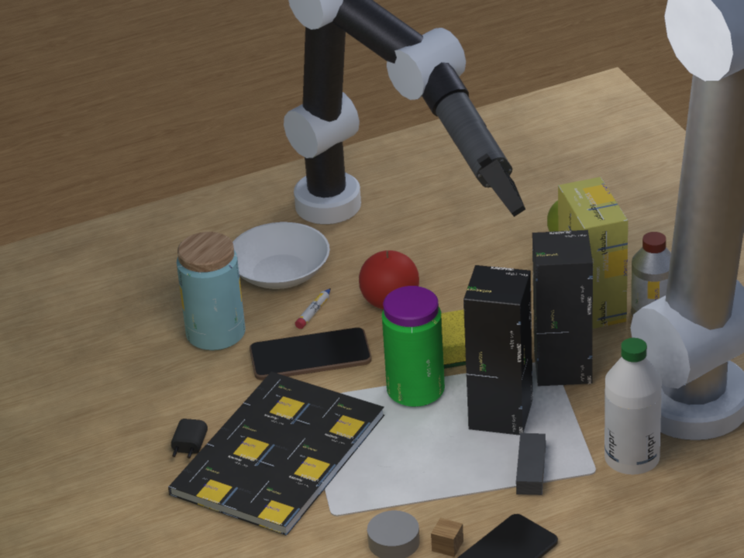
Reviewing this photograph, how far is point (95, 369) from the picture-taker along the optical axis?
9.633ft

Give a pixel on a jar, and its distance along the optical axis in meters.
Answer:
(210, 291), 2.889 meters

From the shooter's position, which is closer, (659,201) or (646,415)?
(646,415)

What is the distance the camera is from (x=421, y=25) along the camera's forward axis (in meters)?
5.18

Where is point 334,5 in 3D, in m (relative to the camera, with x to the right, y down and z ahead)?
(-0.049, -0.354, 2.935)

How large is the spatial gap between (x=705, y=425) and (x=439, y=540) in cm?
37.1

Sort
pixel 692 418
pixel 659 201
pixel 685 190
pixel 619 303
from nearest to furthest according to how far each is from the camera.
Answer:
pixel 685 190 < pixel 692 418 < pixel 619 303 < pixel 659 201

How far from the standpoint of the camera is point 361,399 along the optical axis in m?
2.85

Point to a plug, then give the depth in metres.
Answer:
[188,436], 2.783 metres

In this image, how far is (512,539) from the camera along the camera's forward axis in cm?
262.6

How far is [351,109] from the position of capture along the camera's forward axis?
310.5 cm

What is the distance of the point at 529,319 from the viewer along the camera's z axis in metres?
2.74

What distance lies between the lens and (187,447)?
2.78m

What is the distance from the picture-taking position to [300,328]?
9.769ft

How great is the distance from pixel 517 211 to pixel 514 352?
0.779 feet

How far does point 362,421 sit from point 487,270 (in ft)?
0.83

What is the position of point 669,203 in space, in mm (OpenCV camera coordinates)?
(415, -105, 3163)

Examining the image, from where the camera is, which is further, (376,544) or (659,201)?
(659,201)

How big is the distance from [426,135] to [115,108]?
69.46 inches
